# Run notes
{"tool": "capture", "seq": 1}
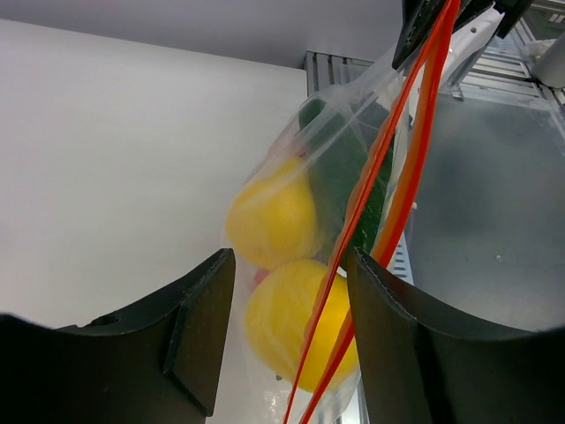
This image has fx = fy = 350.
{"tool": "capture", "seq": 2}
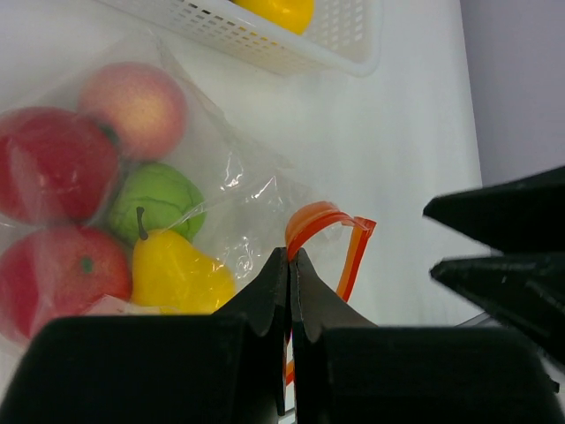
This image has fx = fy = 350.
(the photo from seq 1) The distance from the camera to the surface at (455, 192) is 54.9 cm.
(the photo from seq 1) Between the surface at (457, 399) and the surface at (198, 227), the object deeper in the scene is the surface at (198, 227).
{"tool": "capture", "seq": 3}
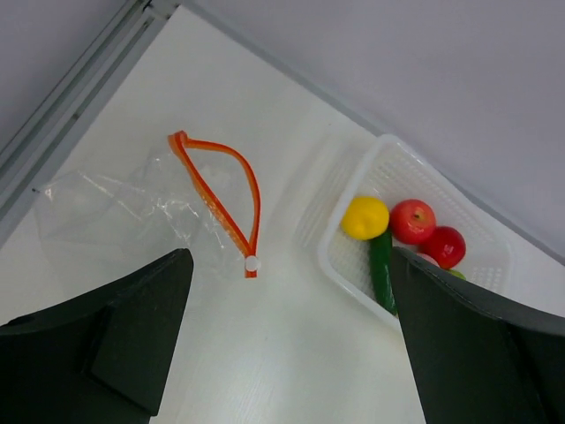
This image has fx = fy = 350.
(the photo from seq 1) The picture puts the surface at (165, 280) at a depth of 38.8 cm.
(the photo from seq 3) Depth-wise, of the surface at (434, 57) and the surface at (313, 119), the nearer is the surface at (434, 57).
